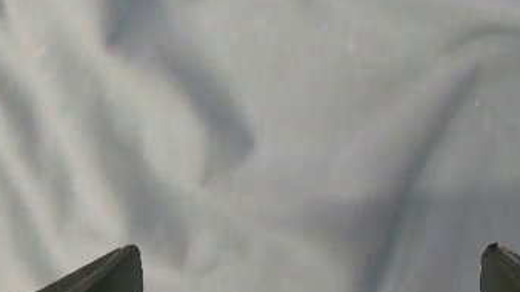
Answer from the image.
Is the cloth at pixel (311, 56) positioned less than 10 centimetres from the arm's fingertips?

Yes.

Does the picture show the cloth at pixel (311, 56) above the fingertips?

Yes.

